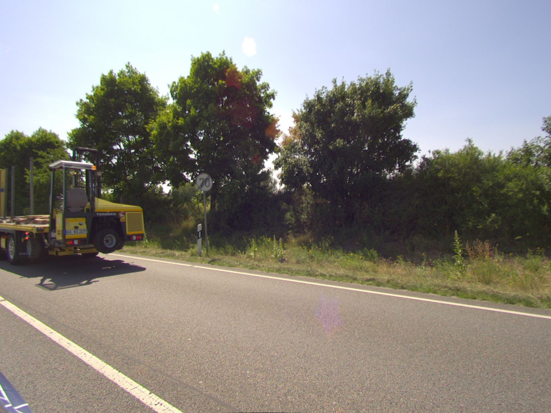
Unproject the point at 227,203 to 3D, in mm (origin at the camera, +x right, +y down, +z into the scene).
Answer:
(-2134, -148, 15346)

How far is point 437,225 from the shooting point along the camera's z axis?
11.1 metres

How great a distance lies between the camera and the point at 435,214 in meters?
11.3

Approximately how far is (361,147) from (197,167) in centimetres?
877

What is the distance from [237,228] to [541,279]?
11543 mm

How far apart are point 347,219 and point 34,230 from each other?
10095mm

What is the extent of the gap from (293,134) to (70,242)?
31.6 ft

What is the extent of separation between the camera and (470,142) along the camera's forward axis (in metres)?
11.0

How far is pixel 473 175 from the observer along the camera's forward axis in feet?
34.9

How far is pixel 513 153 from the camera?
10.9 m

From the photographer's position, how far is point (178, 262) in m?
10.0

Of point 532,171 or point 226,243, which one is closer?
point 532,171

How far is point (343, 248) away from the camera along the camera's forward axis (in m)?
11.8

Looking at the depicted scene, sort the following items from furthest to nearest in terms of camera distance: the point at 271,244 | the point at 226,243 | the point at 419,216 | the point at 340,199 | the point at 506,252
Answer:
the point at 226,243 → the point at 340,199 → the point at 271,244 → the point at 419,216 → the point at 506,252

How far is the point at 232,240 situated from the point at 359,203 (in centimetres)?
537

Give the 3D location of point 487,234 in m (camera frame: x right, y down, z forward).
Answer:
(6.17, 0.80, 10.20)

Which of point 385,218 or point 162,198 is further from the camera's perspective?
point 162,198

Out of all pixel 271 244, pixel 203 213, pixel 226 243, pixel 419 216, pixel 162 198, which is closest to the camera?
pixel 419 216

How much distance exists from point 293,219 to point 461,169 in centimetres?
622

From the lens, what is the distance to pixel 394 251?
35.4ft

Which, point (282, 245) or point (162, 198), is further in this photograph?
point (162, 198)

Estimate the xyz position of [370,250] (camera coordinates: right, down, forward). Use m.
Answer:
(3.07, 1.39, 11.30)

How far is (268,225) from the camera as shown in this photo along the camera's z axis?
607 inches
